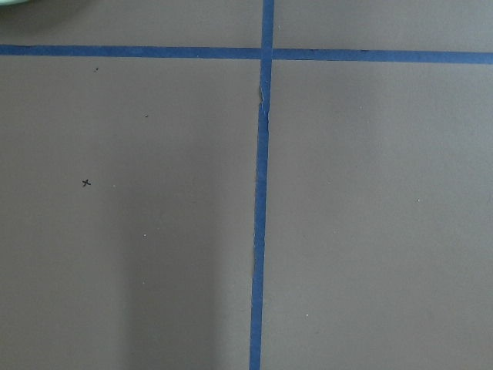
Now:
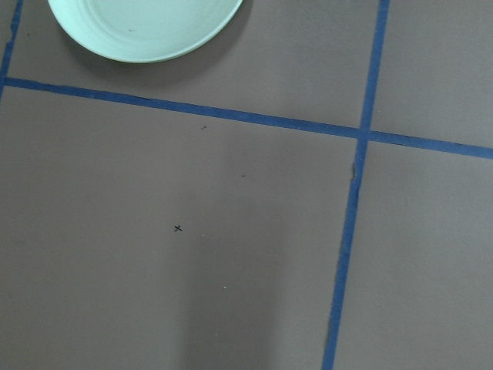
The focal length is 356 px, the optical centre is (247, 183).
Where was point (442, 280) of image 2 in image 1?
[360, 193]
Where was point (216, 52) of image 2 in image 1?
out of view
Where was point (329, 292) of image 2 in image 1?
[251, 223]
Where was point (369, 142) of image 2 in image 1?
[273, 61]
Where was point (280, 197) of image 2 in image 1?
[188, 134]
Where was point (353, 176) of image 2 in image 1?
[260, 101]
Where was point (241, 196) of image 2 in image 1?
[148, 138]
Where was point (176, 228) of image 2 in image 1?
[84, 183]
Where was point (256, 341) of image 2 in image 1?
[186, 282]
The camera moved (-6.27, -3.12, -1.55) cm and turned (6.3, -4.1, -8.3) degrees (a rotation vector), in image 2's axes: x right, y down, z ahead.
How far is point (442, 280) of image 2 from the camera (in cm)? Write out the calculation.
Match in image 1: (360, 193)
Lens distortion: small
Without the rotation = (360, 193) rotated by (-6.3, 4.1, 8.3) degrees = (385, 252)
Shift in x = 385 − 442 = -57 px
Pixels from centre = 385 − 247 = 138 px
Depth = (focal length × move right − pixels from centre × move ahead) / shift = (356 × (-6.27) − 138 × (-1.55)) / (-57) = (-2232.12 − (-213.9)) / (-57) = -2018.22 / (-57) = 35.4 cm
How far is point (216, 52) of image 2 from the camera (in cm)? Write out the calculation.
Match in image 1: out of view, so can't triangulate
Depth by eye ≈ 39.9 cm
